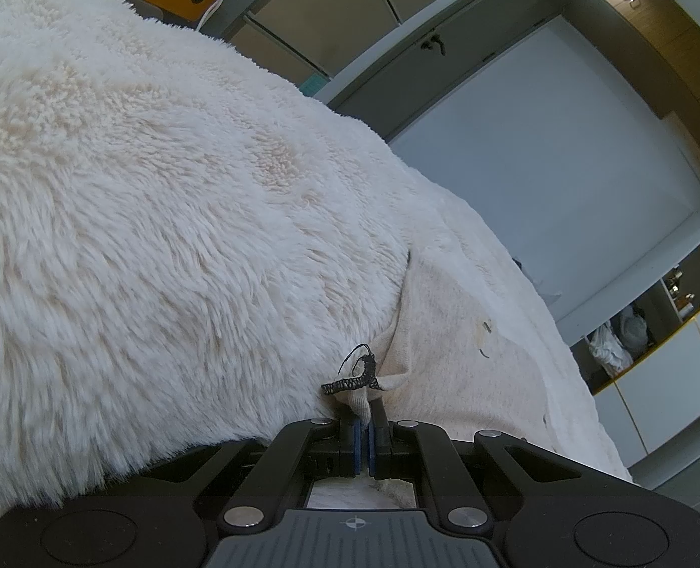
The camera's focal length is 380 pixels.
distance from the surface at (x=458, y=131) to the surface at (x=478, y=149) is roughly 0.6 feet
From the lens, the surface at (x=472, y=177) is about 7.8 feet away.
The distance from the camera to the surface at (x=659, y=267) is 5.9 feet.
